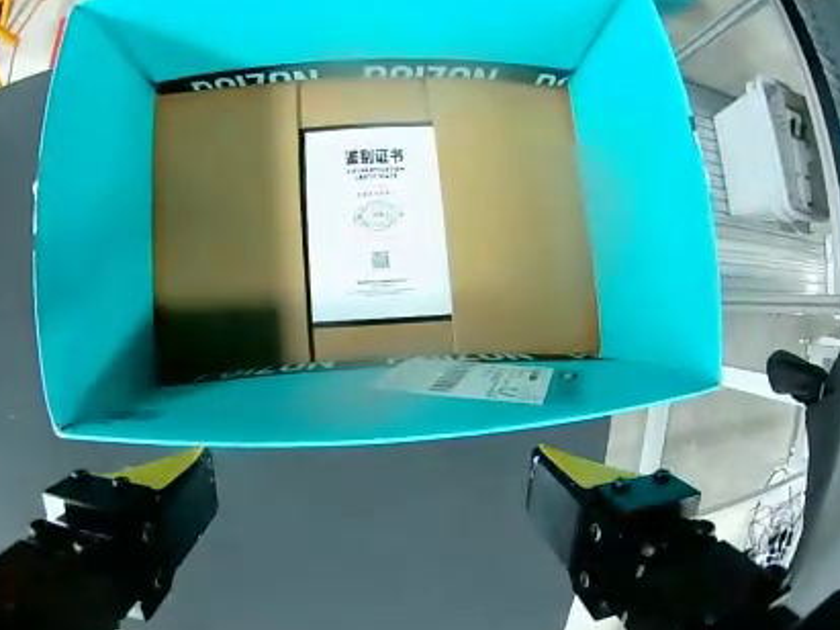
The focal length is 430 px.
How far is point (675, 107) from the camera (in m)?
0.207
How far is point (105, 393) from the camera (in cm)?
25.2
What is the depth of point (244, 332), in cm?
34.6
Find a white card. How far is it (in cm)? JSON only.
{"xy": [377, 228], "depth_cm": 34.8}
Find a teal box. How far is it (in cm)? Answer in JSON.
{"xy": [589, 37], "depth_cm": 26.7}
